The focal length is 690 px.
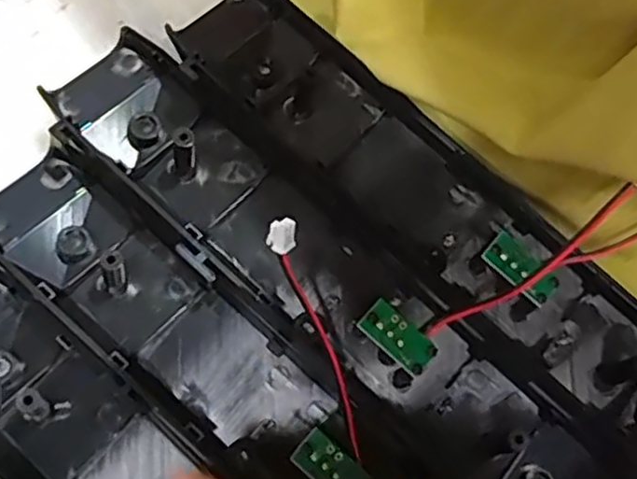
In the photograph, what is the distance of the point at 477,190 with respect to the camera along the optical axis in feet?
0.941

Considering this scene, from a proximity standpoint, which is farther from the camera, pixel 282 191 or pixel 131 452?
pixel 282 191

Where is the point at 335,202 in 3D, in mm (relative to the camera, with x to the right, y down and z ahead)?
(7, -16, 291)

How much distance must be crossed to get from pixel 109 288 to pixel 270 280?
63 mm

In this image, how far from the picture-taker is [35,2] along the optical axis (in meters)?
0.300

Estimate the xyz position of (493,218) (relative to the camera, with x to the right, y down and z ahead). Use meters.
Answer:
(0.073, -0.009, 0.286)

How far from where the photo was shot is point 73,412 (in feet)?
0.871

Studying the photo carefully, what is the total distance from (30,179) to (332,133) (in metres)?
0.123

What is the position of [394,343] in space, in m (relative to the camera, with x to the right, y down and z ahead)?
(0.029, 0.039, 0.257)

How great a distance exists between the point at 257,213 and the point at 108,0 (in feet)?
0.372

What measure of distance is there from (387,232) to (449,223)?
26mm

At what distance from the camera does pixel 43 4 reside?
0.299 metres

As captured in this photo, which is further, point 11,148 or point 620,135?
point 11,148

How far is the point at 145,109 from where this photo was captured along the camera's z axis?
28.7 cm

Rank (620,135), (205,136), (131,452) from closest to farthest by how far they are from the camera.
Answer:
(620,135)
(131,452)
(205,136)

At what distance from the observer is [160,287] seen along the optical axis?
10.93 inches

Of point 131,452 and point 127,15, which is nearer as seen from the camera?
point 131,452

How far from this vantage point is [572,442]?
0.266 meters

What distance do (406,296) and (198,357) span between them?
86mm

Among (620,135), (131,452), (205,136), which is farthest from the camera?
(205,136)

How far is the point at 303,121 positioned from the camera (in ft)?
0.963

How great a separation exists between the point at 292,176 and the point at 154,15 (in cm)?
9.3

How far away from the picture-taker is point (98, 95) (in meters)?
0.285
